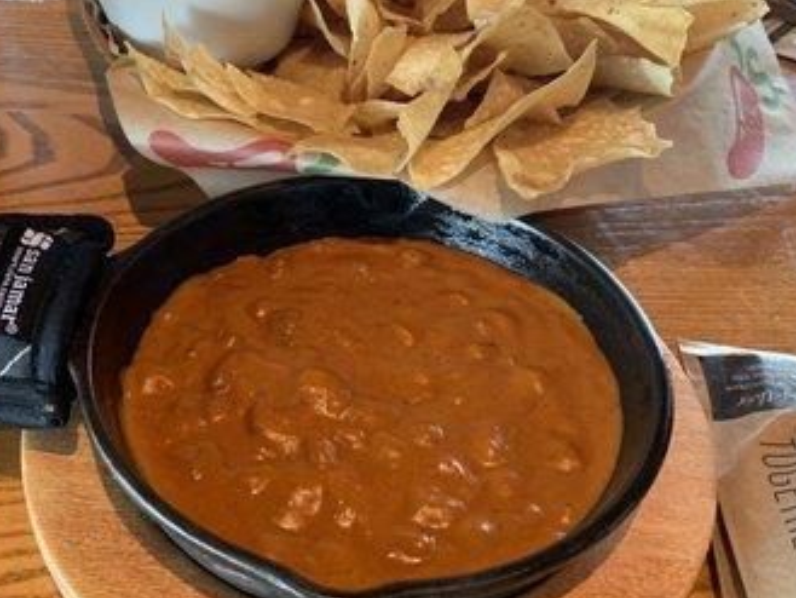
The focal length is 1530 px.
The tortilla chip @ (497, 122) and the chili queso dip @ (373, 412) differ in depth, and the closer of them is the chili queso dip.
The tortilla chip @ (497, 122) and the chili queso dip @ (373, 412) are 5.0 in apart.
